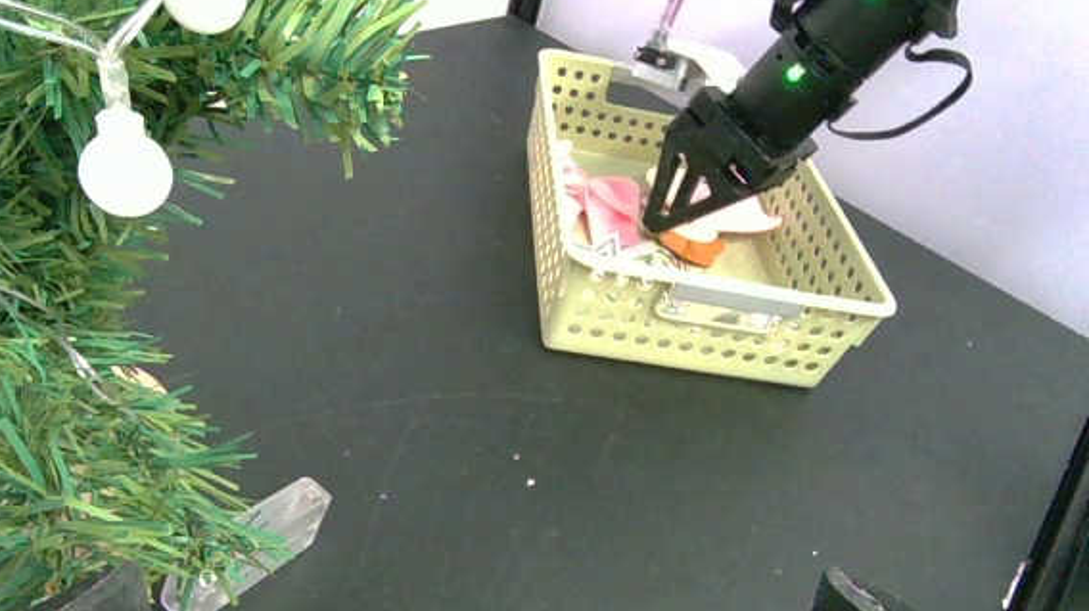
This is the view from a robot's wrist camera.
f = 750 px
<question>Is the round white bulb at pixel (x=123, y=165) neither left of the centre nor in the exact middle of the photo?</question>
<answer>no</answer>
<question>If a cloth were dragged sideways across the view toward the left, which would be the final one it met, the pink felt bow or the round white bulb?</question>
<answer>the round white bulb</answer>
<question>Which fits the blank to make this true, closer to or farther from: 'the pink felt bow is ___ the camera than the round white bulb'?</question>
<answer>farther from</answer>
